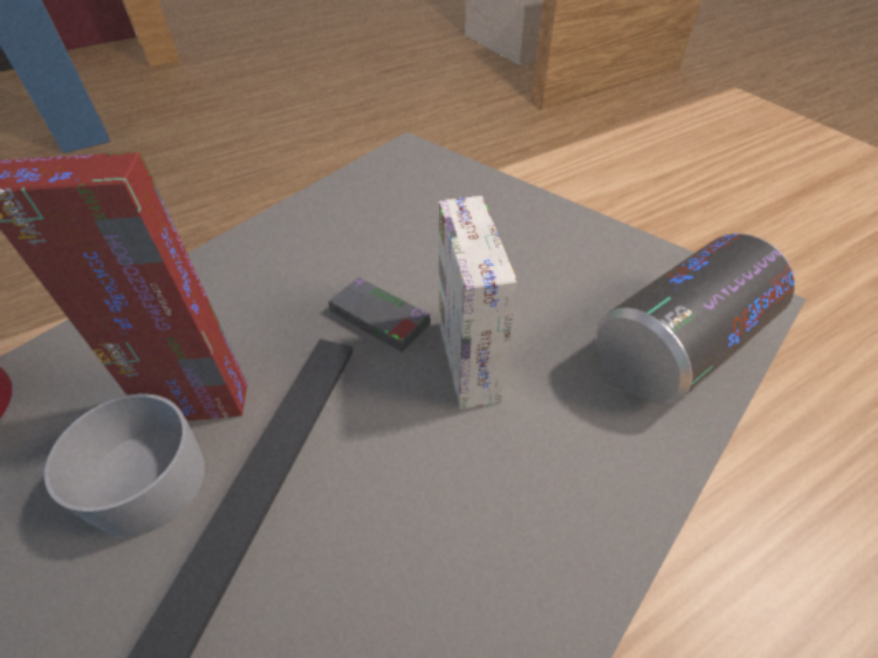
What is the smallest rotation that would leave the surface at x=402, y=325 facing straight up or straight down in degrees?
0
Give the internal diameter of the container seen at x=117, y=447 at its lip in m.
0.06
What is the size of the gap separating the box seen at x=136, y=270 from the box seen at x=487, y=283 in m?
0.13
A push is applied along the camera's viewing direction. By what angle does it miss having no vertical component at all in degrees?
47
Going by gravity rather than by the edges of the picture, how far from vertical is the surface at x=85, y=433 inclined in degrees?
3
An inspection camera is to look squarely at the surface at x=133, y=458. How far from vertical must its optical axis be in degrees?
0
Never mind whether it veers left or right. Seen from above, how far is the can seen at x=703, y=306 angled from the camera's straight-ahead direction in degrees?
52
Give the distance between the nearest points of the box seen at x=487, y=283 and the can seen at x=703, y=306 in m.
0.07
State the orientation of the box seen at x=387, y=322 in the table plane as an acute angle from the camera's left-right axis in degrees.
36
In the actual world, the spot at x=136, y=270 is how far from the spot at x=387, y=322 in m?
0.17
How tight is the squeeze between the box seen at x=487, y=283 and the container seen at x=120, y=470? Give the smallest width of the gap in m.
0.15
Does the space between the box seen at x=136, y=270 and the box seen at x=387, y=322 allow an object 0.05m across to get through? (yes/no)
yes
